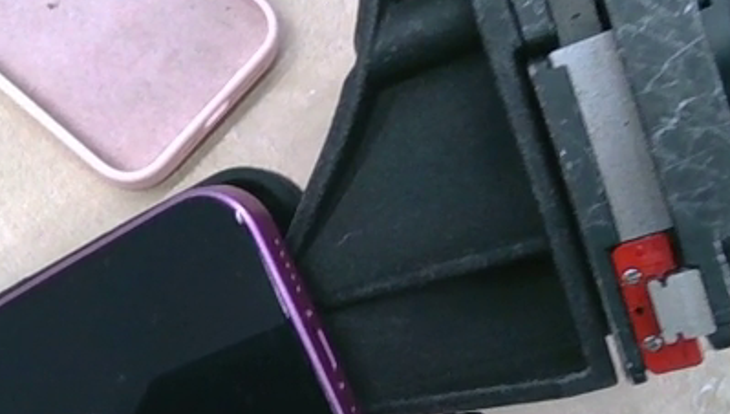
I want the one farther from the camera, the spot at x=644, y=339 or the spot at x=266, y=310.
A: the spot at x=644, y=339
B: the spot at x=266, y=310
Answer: B
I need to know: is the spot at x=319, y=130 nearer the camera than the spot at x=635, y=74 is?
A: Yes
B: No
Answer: B
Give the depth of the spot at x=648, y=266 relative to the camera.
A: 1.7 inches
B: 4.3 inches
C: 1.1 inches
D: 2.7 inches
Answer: B
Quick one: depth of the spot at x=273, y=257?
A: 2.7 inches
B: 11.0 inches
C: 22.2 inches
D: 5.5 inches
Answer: D
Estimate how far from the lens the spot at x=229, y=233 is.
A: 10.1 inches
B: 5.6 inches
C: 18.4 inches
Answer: B
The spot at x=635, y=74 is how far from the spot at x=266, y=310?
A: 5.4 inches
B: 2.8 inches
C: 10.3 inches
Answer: B
